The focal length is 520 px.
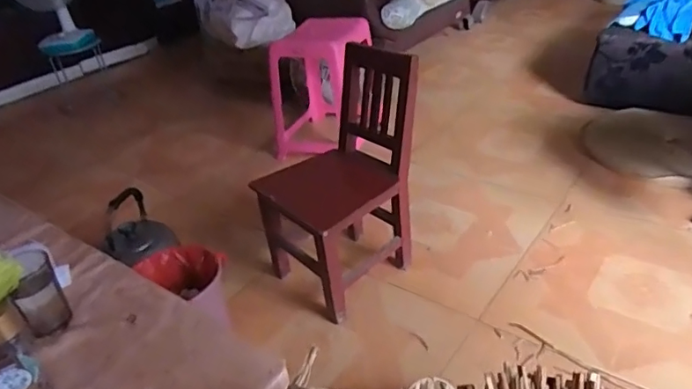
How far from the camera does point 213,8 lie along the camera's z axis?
2.308 meters

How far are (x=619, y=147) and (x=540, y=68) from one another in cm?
98.2

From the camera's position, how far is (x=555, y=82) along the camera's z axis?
99.32 inches

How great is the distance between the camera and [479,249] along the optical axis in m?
1.433

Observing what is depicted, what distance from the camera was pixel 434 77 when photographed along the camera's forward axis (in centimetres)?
265.3

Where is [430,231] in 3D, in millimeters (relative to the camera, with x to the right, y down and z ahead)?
(257, 111, 1585)

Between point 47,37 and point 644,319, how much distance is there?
2695mm

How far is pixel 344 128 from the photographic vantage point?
1349mm

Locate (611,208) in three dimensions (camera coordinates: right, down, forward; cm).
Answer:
(78.0, 4.0, 152.7)

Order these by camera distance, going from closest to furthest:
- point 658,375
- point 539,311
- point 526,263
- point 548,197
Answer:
point 658,375 < point 539,311 < point 526,263 < point 548,197

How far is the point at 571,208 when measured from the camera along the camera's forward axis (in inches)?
61.00

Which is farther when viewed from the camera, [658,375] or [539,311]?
[539,311]

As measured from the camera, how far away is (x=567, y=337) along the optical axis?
1164mm

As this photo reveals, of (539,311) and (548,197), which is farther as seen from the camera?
(548,197)

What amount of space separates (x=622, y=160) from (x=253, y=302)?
129.0 centimetres

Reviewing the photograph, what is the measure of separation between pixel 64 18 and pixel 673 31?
263.2 centimetres

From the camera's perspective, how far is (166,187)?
2.050m

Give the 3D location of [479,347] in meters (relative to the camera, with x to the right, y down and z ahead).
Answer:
(0.302, 0.346, 1.176)

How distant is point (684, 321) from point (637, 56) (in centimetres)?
109.8

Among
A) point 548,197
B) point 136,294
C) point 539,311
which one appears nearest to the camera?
point 136,294

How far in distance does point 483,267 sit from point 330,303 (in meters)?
0.434

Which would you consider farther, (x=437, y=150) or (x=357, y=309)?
(x=437, y=150)

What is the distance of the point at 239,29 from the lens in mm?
2329
